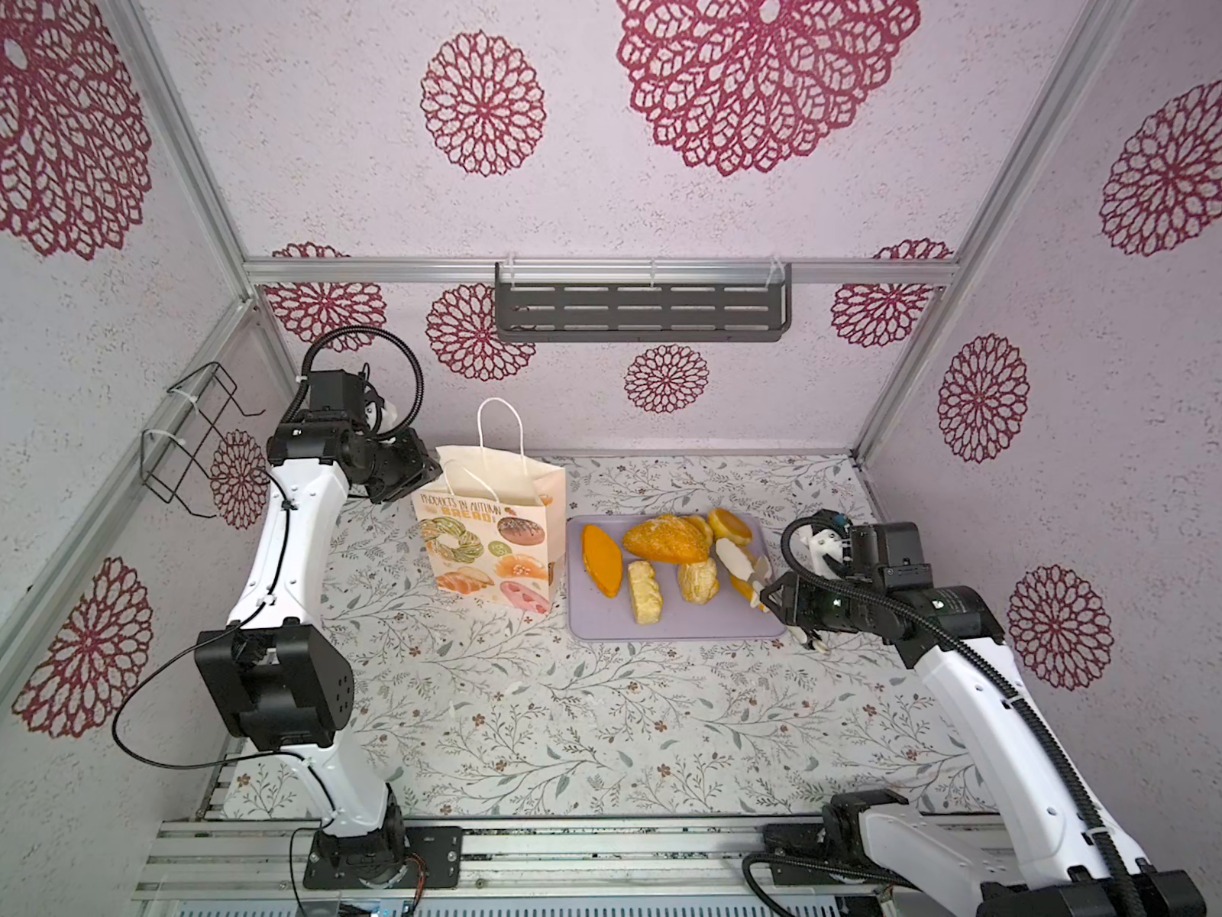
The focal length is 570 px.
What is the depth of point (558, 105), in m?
0.781
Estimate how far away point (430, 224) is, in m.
0.901
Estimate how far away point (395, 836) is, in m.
0.673
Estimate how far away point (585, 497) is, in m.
1.165
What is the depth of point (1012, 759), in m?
0.436
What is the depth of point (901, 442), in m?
1.165
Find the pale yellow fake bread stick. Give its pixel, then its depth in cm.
(648, 591), 95.8 cm
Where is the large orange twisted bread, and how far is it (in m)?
(670, 538), 0.975 m
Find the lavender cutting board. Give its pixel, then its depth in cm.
(589, 615), 98.8 cm
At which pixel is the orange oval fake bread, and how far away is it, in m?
(603, 559), 1.018 m
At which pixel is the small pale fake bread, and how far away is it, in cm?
(699, 581), 95.3 cm
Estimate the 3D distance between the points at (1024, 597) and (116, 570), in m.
1.256
